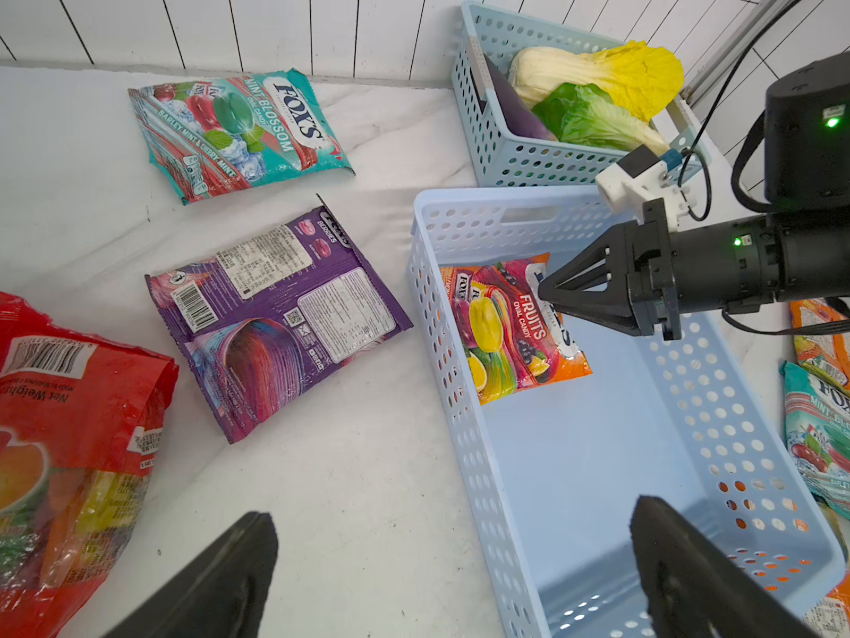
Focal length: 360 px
Q1. Were the purple bag near <275, 311> exchanged with an item placed at the very middle of the picture, in which direction, left or right, would the item be carried?
A1. left

Q2. Does a rightward nudge carry the red bag near <34, 404> away from the centre or toward the centre of the image?
A2. toward the centre

